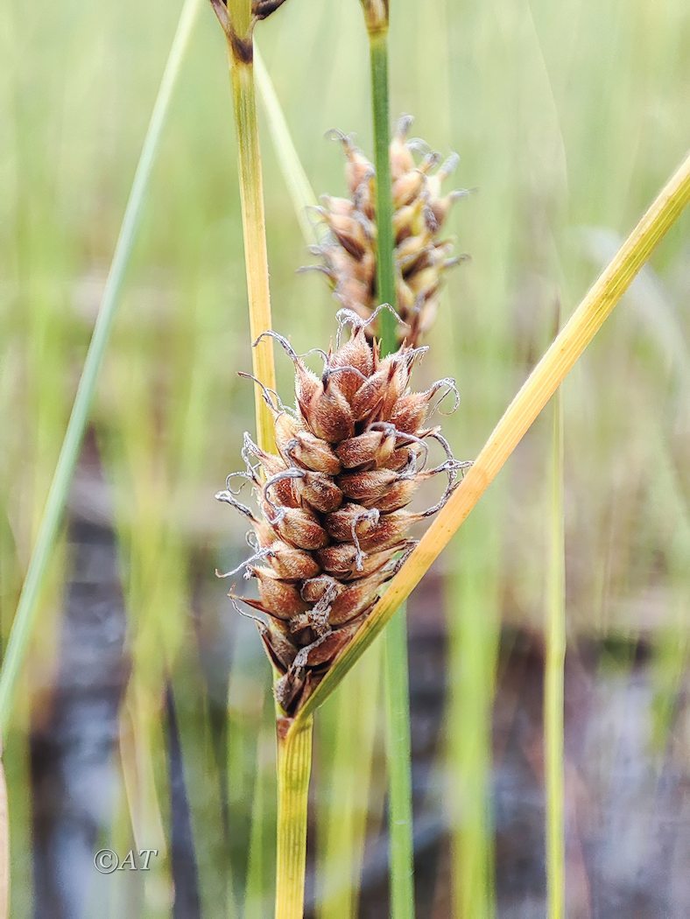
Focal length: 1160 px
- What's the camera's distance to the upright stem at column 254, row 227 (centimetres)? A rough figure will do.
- 8 cm
